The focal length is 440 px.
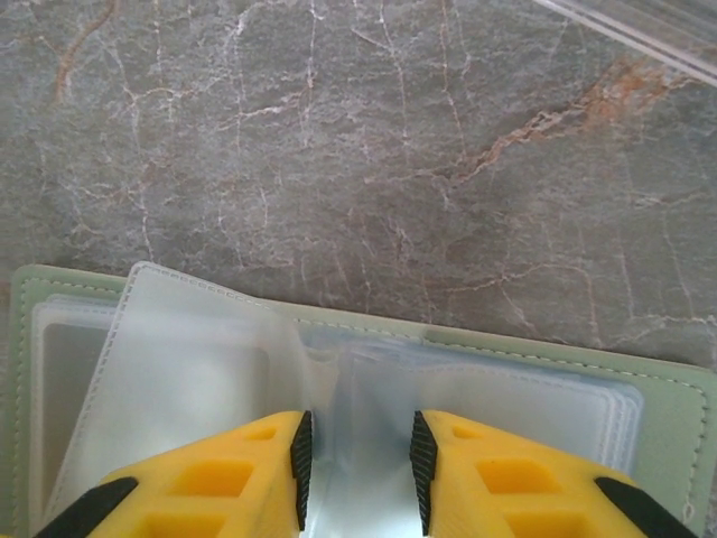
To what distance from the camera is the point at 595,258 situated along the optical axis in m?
0.09

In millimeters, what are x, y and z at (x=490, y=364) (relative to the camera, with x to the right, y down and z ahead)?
(27, 21, 91)

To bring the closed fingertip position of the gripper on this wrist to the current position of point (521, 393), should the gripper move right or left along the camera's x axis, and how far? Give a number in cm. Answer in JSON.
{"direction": "right", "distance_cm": 3.2}

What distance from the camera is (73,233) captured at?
0.11 m

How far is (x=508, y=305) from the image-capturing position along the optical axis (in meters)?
0.09

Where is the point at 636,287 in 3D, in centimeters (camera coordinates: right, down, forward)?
(5.5, 0.4, 8.7)

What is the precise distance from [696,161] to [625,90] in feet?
0.06

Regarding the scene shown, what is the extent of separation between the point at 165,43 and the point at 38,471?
0.11 m

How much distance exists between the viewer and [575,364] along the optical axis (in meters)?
0.09

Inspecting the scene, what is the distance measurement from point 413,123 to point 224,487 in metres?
0.08

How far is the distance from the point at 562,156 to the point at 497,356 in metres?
0.04

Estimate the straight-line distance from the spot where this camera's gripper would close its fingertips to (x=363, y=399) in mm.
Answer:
6

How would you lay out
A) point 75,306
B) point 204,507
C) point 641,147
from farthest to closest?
point 75,306, point 641,147, point 204,507

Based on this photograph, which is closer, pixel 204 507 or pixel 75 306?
pixel 204 507

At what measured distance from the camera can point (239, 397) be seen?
3.80 inches

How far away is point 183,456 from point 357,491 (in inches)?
1.64

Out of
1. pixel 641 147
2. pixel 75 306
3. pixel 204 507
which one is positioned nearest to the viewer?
pixel 204 507

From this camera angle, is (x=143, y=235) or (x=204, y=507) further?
(x=143, y=235)

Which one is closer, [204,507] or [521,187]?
[204,507]

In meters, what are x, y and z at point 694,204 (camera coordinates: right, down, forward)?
(0.064, -0.012, 0.084)

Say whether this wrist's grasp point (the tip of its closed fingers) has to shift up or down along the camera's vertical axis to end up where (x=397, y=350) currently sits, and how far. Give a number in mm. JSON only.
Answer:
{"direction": "up", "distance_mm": 17}

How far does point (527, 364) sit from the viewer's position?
92mm

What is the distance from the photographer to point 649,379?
0.09 m

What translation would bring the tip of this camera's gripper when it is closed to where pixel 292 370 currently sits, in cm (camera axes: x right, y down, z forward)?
(-1.6, -1.2, 0.3)

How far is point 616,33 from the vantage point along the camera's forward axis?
0.08 meters

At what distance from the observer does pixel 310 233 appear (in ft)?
0.32

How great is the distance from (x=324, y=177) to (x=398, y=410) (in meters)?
0.05
